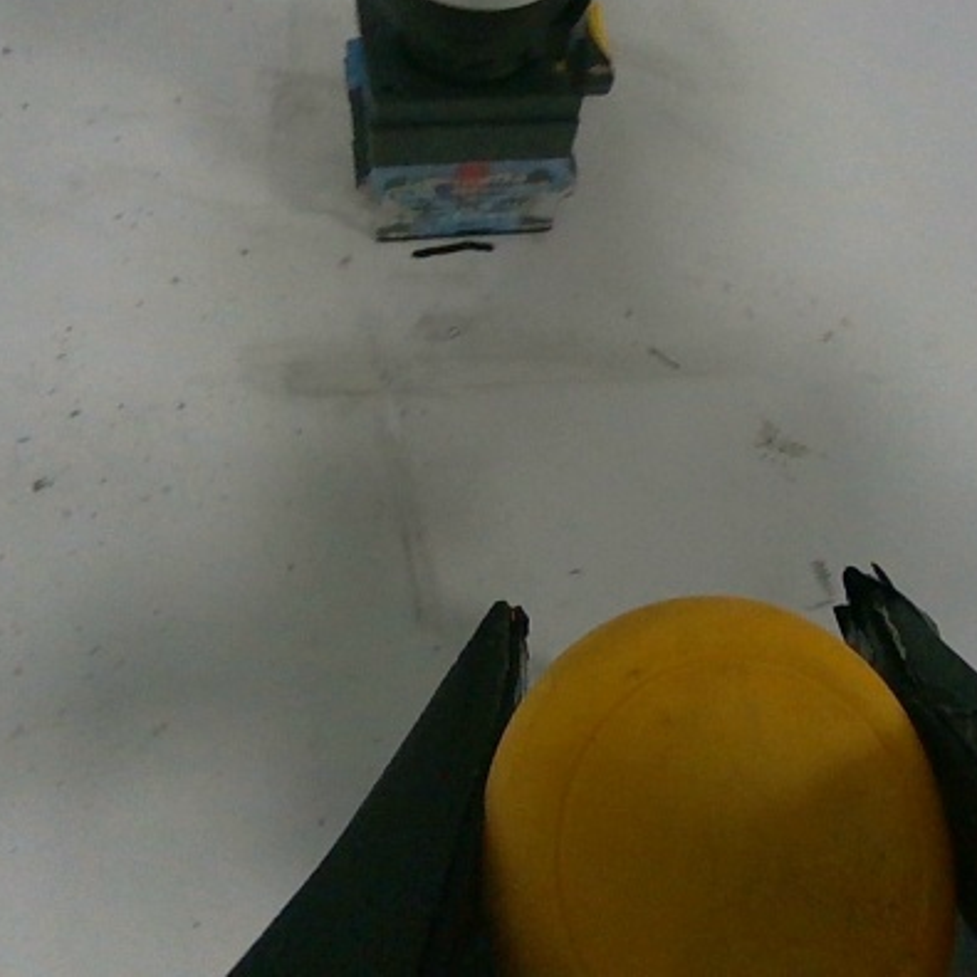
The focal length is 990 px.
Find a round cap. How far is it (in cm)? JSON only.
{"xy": [713, 802], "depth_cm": 7.2}
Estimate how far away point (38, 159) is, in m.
0.17
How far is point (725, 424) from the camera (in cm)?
17.5
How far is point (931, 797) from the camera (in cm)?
7.8
